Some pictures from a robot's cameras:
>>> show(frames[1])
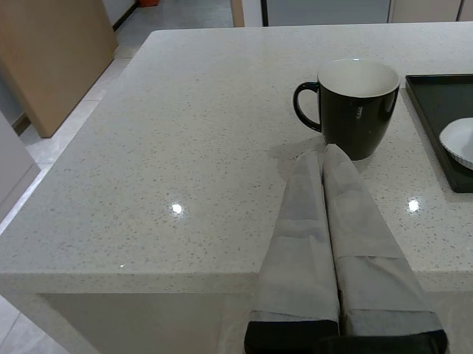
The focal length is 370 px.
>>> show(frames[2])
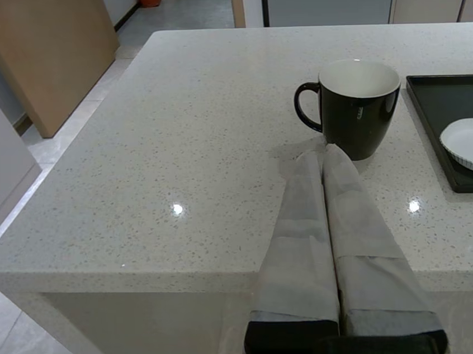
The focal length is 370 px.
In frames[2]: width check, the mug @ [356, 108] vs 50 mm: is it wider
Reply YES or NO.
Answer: YES
